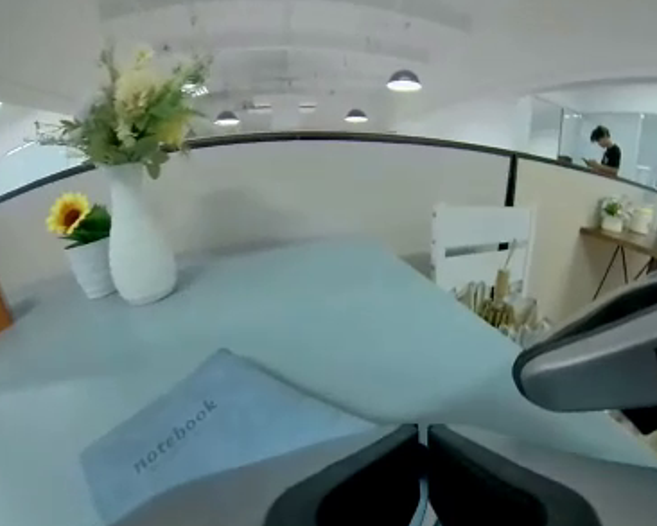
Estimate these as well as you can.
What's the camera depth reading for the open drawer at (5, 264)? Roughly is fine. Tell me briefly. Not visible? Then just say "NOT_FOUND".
NOT_FOUND

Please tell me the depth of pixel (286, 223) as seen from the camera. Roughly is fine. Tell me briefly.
68 centimeters from the camera.

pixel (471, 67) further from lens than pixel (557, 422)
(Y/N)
Y

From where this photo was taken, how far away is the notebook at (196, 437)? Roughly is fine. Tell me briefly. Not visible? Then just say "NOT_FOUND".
Somewhere near 16 centimeters.

